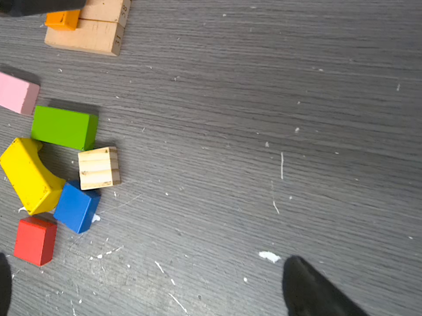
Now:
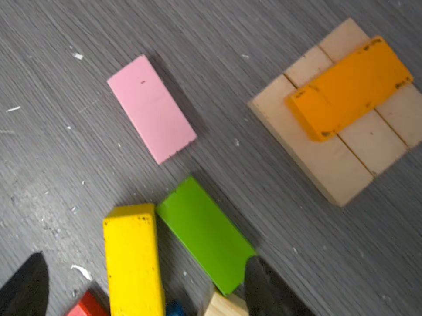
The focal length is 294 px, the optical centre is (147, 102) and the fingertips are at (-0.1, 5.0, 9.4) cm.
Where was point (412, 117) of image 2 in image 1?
out of view
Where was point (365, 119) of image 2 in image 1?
out of view
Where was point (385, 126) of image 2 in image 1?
out of view
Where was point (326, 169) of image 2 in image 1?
[93, 41]
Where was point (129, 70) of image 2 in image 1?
out of view
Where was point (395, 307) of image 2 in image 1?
[185, 78]
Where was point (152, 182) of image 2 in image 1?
[30, 128]
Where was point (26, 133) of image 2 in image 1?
out of view
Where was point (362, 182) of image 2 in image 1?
[113, 30]
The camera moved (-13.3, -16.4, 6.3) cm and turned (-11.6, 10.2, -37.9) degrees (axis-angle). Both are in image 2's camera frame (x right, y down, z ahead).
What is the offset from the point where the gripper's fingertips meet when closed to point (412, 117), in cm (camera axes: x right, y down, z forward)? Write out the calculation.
Same point in image 1: out of view, so can't triangulate
Depth by eye ≈ 16.6 cm
Right of the camera = (x - centre x) · depth / focal length = (412 - 147) · 16.6 / 294 = 15.0 cm
Down from the camera = (y - centre y) · depth / focal length = (117 - 102) · 16.6 / 294 = 0.8 cm
From the fingertips = (right, down, depth) - fingertips = (15.0, 0.8, 16.6) - (-0.1, 5.0, 9.4) = (15.1, -4.2, 7.2) cm
Would the fingertips close on that exact spot? no
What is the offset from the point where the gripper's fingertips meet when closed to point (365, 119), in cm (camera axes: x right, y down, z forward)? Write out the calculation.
Same point in image 1: out of view, so can't triangulate
Depth by eye ≈ 16.8 cm
Right of the camera = (x - centre x) · depth / focal length = (365 - 147) · 16.8 / 294 = 12.5 cm
Down from the camera = (y - centre y) · depth / focal length = (119 - 102) · 16.8 / 294 = 1.0 cm
From the fingertips = (right, down, depth) - fingertips = (12.5, 1.0, 16.8) - (-0.1, 5.0, 9.4) = (12.6, -4.0, 7.4) cm
Would the fingertips close on that exact spot? no
